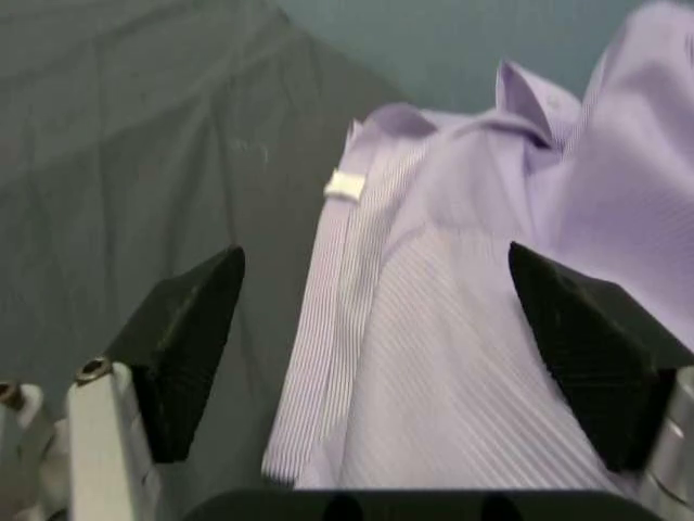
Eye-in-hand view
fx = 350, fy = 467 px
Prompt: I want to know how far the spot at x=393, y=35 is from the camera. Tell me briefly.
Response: Around 50.8 cm.

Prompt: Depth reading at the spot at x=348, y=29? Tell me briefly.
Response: Maybe 54.3 cm.

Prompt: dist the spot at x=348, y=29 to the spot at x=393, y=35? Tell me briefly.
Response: 7.6 cm or so.

